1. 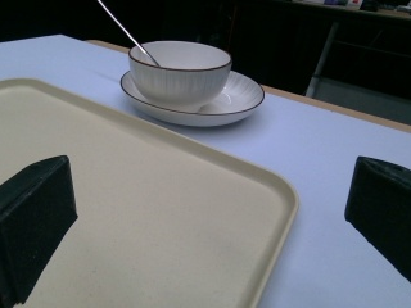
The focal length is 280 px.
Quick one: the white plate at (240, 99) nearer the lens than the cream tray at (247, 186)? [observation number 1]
no
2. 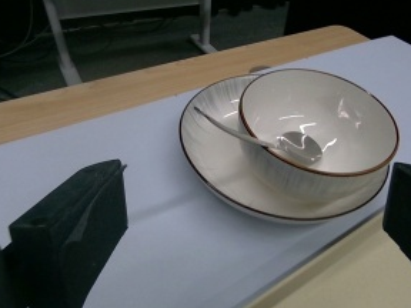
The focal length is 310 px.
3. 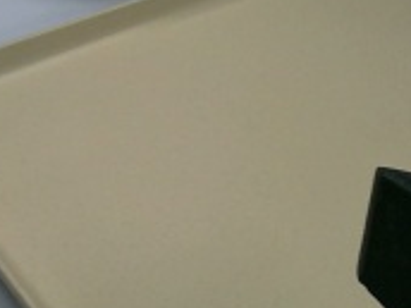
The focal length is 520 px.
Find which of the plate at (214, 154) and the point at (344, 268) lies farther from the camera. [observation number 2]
plate at (214, 154)
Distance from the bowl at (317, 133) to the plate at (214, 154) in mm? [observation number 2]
91
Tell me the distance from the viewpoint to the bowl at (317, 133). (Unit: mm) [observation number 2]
259
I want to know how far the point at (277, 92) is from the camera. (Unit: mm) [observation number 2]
254
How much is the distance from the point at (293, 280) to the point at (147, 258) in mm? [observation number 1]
90
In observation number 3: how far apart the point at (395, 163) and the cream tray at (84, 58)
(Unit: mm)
153
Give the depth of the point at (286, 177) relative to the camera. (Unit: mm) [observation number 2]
196
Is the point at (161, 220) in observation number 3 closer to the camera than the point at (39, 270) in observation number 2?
no
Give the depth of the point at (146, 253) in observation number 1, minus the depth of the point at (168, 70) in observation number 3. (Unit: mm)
-97
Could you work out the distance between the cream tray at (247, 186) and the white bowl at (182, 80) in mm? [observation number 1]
119
